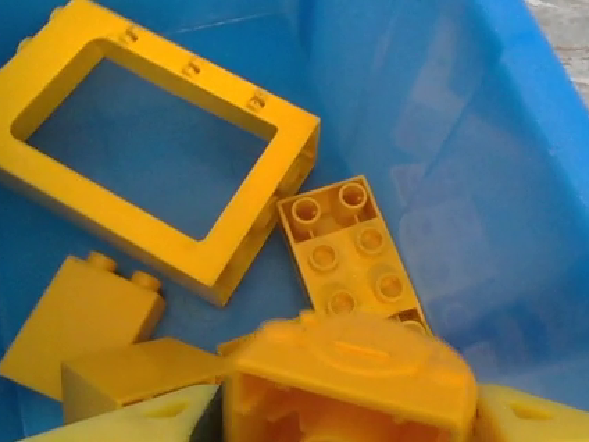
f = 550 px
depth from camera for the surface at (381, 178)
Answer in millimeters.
roughly 175 millimeters
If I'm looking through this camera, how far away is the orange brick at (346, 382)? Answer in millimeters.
roughly 76 millimeters
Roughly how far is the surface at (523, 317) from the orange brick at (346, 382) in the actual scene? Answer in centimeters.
roughly 5.6 centimeters
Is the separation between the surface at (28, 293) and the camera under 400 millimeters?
yep
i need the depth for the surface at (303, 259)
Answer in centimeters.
roughly 17.4 centimeters
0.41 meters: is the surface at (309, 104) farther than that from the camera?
nope
